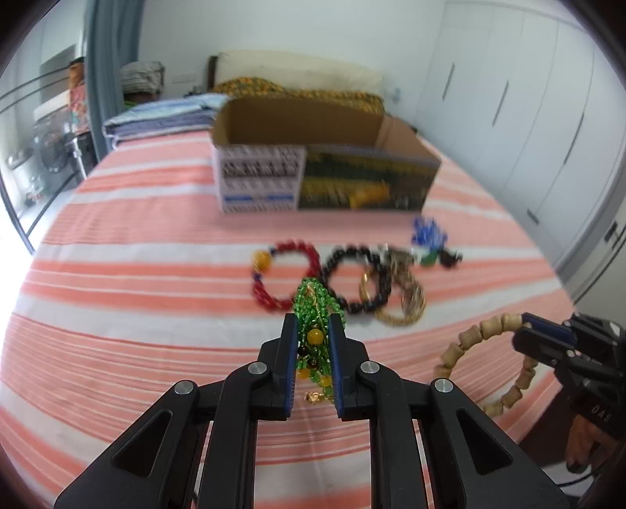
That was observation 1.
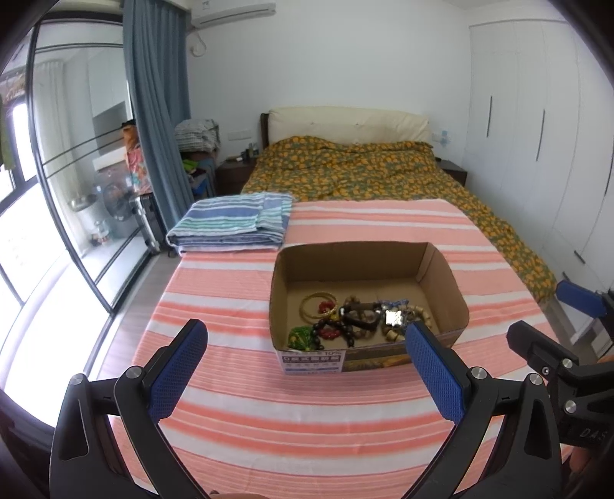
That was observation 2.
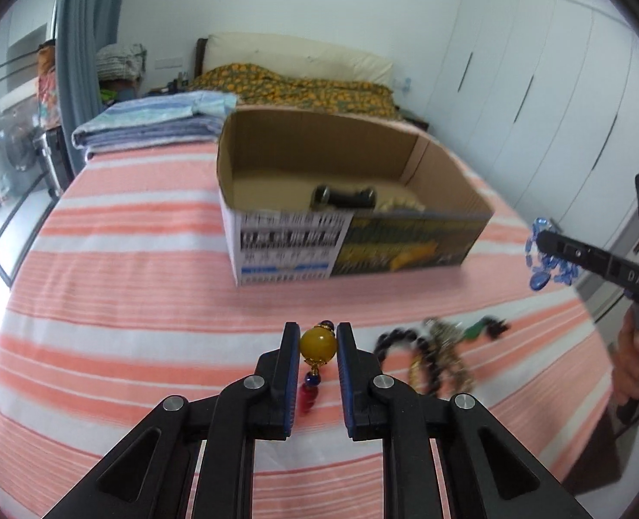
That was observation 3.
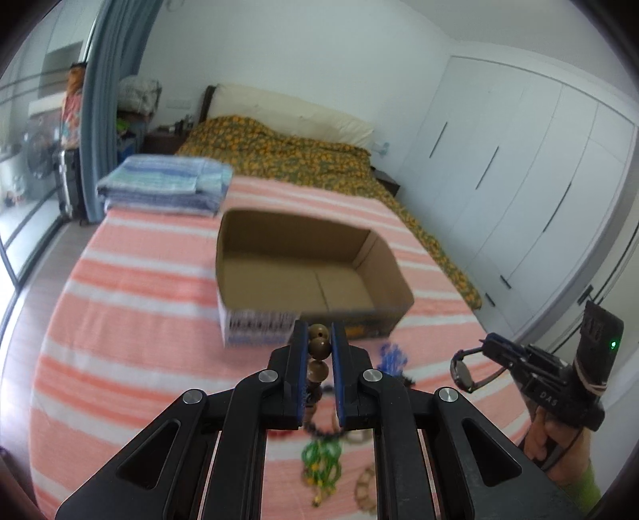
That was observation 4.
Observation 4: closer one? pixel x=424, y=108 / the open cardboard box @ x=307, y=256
the open cardboard box @ x=307, y=256
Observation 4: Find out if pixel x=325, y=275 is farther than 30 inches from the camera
no
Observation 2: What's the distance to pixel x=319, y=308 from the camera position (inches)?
around 16.0 inches
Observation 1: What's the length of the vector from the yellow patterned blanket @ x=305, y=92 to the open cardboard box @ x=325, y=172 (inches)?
around 85.2 inches
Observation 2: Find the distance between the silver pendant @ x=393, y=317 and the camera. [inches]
around 14.5 inches
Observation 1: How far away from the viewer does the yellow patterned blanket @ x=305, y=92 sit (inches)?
around 72.9 inches
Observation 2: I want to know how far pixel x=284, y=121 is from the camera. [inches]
around 80.4 inches
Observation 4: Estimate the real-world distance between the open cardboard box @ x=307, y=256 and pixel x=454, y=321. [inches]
around 14.7 inches
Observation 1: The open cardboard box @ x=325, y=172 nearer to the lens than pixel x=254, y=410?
no
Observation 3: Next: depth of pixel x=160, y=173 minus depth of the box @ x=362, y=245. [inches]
around 3.6 inches
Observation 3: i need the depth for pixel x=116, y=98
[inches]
around 52.0 inches
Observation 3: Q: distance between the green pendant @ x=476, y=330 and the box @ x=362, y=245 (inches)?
around 6.1 inches
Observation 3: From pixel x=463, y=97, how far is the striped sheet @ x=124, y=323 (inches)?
around 113.8 inches
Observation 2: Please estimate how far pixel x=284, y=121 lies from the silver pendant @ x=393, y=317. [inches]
around 86.9 inches
